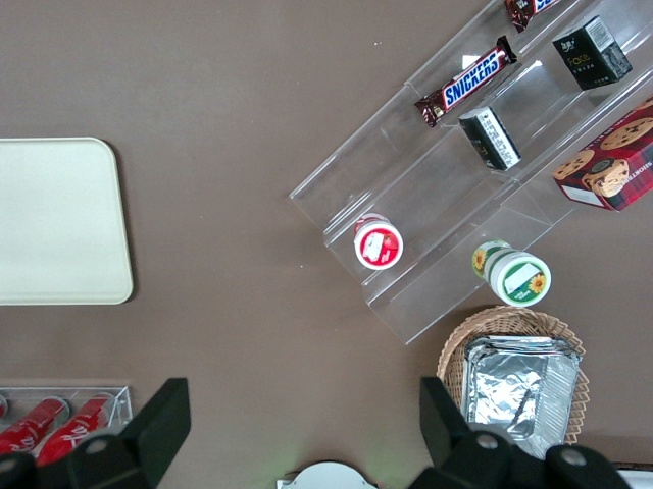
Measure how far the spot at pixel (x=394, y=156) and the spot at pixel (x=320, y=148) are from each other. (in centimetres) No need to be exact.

11cm

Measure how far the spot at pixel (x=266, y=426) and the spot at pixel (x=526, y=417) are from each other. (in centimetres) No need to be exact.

41cm

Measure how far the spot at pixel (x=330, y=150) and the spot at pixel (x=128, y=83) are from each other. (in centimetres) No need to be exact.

29cm

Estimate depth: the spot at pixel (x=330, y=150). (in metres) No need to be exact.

0.57m

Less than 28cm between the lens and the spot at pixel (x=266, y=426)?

Nope

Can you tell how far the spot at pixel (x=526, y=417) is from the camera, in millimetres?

591mm

